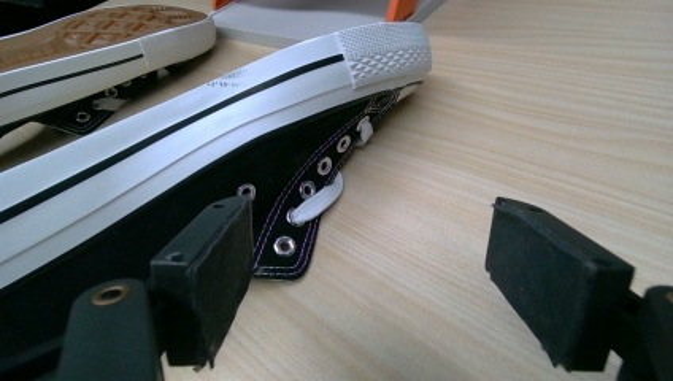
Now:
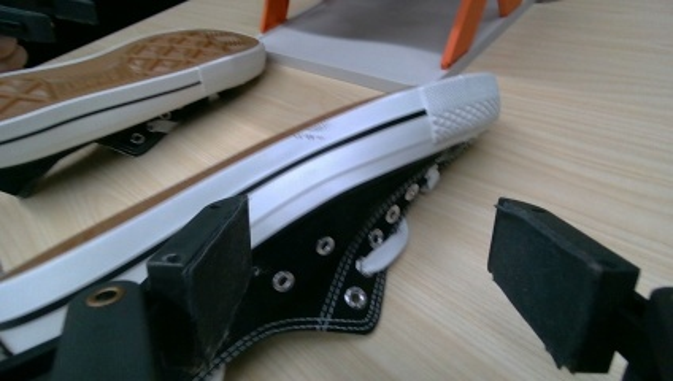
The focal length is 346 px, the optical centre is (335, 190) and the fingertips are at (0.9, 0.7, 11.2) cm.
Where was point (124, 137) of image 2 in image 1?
[68, 116]
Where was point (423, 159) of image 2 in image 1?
[345, 106]
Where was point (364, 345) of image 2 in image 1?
[293, 290]
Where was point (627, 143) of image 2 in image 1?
[558, 90]
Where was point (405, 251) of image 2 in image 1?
[338, 202]
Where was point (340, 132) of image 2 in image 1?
[254, 78]
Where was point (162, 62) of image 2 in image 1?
[100, 36]
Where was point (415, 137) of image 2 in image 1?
[332, 82]
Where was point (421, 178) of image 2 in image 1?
[352, 130]
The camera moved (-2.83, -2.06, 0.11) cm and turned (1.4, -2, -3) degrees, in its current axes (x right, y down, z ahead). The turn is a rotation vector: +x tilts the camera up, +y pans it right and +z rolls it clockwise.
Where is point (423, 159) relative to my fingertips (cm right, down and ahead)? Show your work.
Same point in image 1: (345, 106)
Lens distortion: small
Corrected for the turn = (345, 106) rotated by (-1.4, 2, 3) degrees = (361, 116)
Disparity in x = 361 - 423 = -62 px
Pixels from centre = 361 - 335 = 26 px
Depth = (focal length · move right - pixels from centre · move ahead) / disparity = (346 · (-2.83) - 26 · 0.11) / (-62) = (-979.18 - 2.86) / (-62) = -982.04 / (-62) = 15.8 cm
Right of the camera = (x - centre x) · depth / focal length = (423 - 335) · 15.8 / 346 = 4.0 cm
Down from the camera = (y - centre y) · depth / focal length = (159 - 190) · 15.8 / 346 = -1.4 cm
From the fingertips = (right, down, depth) - fingertips = (4.0, -1.4, 15.8) - (0.9, 0.7, 11.2) = (3.1, -2.1, 4.6) cm
If I closed now, would that point be between the fingertips? no
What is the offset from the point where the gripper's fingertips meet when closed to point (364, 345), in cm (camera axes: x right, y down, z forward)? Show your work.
Same point in image 1: (293, 290)
Lens distortion: small
Corrected for the turn = (293, 290) rotated by (-1.4, 2, 3) degrees = (300, 297)
Disparity in x = 300 - 364 = -64 px
Pixels from centre = 300 - 335 = -35 px
Depth = (focal length · move right - pixels from centre · move ahead) / disparity = (346 · (-2.83) - (-35) · 0.11) / (-64) = (-979.18 - (-3.85)) / (-64) = -975.33 / (-64) = 15.2 cm
Right of the camera = (x - centre x) · depth / focal length = (364 - 335) · 15.2 / 346 = 1.3 cm
Down from the camera = (y - centre y) · depth / focal length = (345 - 190) · 15.2 / 346 = 6.8 cm
From the fingertips = (right, down, depth) - fingertips = (1.3, 6.8, 15.2) - (0.9, 0.7, 11.2) = (0.4, 6.1, 4.0) cm
If I closed now, would that point be between the fingertips? no
